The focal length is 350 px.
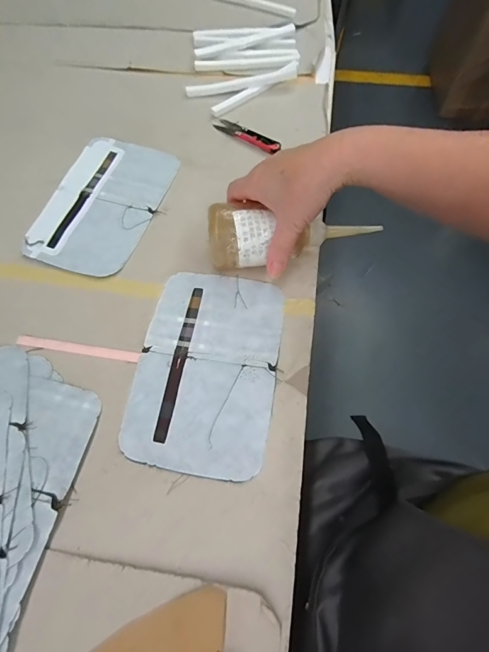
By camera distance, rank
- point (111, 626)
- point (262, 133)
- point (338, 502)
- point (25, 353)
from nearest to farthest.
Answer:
1. point (111, 626)
2. point (25, 353)
3. point (338, 502)
4. point (262, 133)

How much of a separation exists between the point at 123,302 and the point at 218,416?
16.0 centimetres

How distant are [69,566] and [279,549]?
0.530 feet

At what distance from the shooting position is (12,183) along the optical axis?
1.457 ft

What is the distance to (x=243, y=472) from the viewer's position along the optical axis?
29.6 cm

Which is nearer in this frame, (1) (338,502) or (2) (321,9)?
(1) (338,502)

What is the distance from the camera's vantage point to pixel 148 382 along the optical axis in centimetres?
33.3

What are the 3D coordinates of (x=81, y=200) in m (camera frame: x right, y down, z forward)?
(-0.202, -0.155, 0.437)

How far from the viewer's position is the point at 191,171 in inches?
17.89

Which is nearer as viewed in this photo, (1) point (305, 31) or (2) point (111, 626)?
(2) point (111, 626)

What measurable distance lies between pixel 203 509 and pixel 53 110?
1.811 feet

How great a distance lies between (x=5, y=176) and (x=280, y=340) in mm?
407

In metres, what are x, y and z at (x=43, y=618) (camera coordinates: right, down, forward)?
(-0.148, 0.216, 0.260)

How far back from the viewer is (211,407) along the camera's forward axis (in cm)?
32.3

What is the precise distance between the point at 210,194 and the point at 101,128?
198 mm

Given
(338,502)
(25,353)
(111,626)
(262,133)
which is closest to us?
(111,626)

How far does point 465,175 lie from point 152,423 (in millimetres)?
317

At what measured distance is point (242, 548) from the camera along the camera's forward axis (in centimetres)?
26.9

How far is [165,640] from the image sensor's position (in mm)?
250

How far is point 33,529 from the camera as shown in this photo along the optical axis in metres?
0.27

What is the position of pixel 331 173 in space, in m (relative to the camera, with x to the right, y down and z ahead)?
(0.070, -0.121, 0.281)

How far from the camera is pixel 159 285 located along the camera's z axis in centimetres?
38.2

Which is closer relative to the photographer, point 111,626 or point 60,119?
point 111,626
